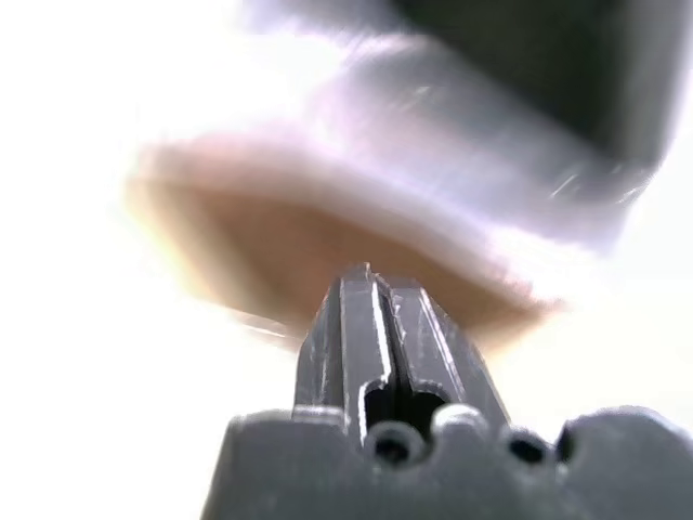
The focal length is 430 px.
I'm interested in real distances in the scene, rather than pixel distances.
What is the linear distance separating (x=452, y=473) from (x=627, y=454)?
0.018m

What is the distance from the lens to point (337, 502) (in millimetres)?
41

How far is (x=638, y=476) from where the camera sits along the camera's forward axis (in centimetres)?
4.1

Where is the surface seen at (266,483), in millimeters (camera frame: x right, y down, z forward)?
(-7, 23, 43)

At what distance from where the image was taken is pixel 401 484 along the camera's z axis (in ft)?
0.139

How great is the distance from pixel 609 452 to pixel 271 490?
0.035 metres

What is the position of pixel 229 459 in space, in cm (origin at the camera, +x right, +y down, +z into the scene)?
(-1.2, 2.1, 4.5)

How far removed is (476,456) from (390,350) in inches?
0.90

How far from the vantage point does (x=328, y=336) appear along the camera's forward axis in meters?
0.069

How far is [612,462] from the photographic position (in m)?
0.042

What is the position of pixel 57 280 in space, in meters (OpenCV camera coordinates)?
(-0.079, 0.006, 0.119)

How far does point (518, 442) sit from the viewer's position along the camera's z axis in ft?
0.156

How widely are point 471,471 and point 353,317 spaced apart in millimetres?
31

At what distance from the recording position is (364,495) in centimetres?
4.2

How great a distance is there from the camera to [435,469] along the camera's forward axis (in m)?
0.045

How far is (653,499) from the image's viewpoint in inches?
1.54

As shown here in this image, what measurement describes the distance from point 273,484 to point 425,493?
0.050 feet
